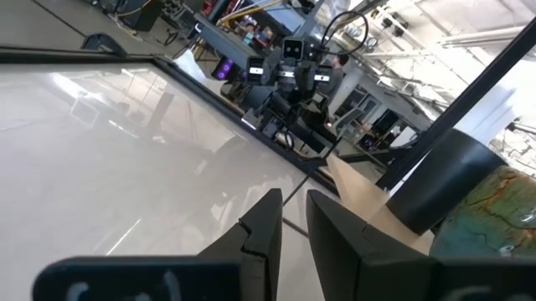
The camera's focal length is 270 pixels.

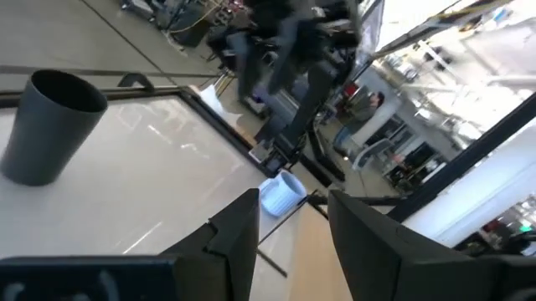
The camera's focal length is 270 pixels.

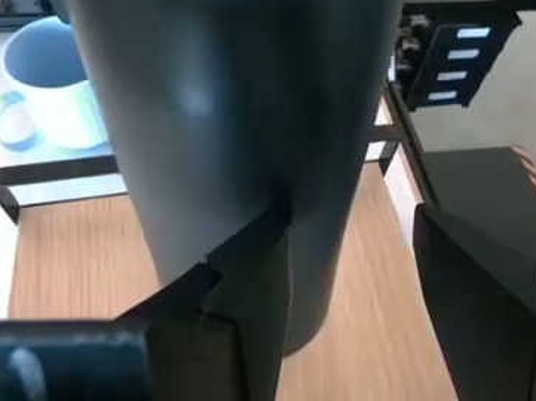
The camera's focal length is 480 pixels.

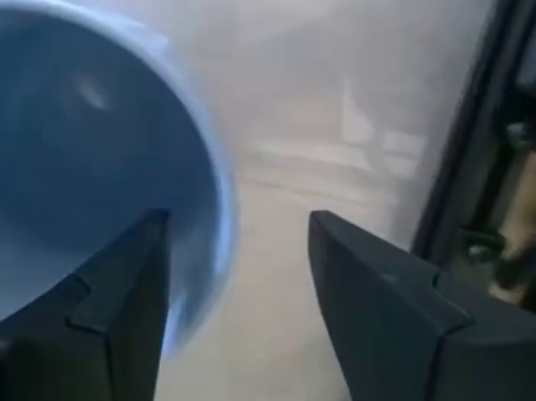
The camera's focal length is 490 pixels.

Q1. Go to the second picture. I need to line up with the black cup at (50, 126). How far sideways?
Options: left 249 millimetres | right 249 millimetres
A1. left 249 millimetres

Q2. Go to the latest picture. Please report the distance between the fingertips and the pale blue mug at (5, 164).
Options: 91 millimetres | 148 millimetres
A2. 91 millimetres

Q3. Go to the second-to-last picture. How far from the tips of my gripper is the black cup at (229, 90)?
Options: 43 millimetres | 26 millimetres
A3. 43 millimetres

